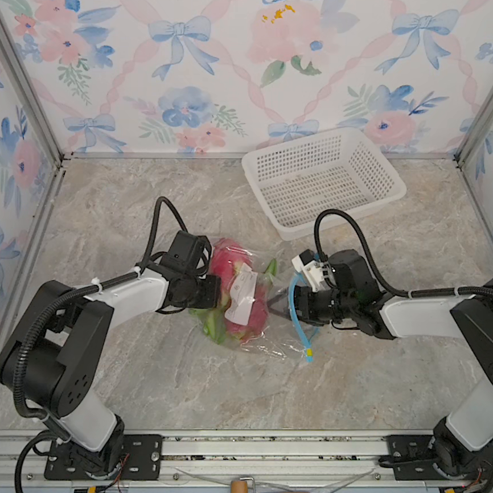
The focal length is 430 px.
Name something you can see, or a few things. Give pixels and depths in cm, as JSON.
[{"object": "aluminium base rail", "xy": [163, 476], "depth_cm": 74.4}]
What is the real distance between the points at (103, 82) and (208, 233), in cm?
46.2
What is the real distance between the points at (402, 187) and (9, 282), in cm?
97.5
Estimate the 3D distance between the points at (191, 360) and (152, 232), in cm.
32.5
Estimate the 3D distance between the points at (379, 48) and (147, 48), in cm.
55.1
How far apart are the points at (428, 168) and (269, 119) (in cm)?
47.6
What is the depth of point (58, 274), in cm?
99.1
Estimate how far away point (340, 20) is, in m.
0.954
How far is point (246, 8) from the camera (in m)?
0.940
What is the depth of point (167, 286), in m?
0.666
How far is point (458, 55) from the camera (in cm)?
102.0
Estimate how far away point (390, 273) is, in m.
0.993
